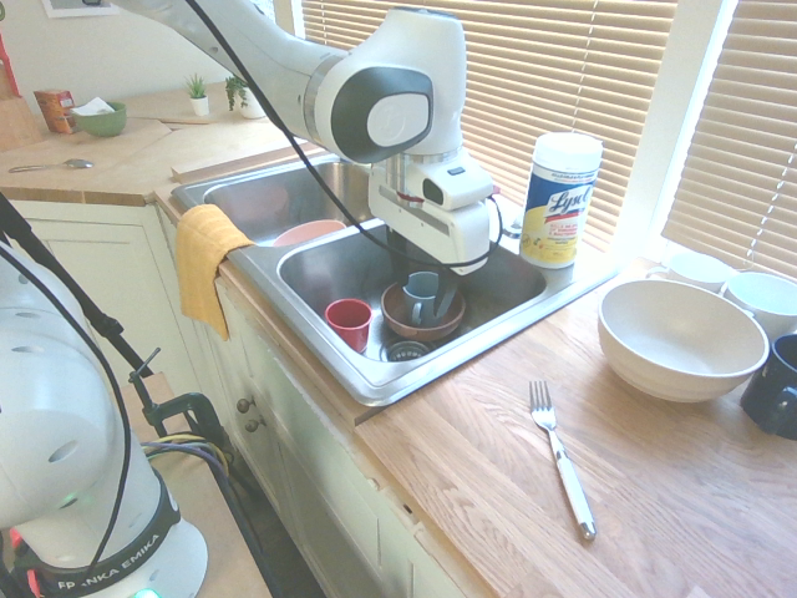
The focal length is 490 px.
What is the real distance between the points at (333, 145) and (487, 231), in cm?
19.0
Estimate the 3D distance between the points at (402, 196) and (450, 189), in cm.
8.0
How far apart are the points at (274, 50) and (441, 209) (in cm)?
22.4
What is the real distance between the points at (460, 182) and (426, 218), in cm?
7.3
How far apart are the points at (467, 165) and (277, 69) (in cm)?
21.5
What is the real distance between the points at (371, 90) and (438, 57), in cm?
8.7
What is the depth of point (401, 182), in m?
0.539
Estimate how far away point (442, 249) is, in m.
0.561
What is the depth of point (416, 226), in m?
0.589
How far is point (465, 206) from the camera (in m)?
0.508
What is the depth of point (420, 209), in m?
0.575
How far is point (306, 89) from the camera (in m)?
0.449
